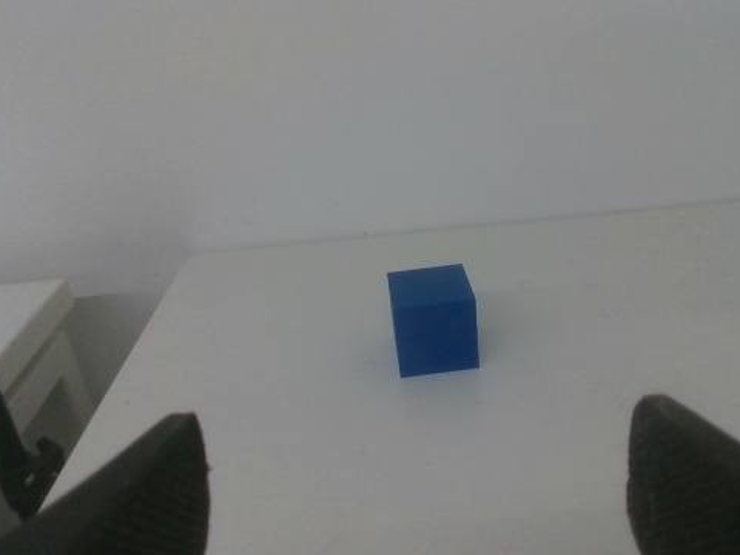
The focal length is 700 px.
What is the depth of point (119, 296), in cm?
66.5
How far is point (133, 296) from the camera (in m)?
0.67
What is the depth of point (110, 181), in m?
0.61
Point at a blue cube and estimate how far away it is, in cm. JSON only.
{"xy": [433, 299], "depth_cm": 41.5}
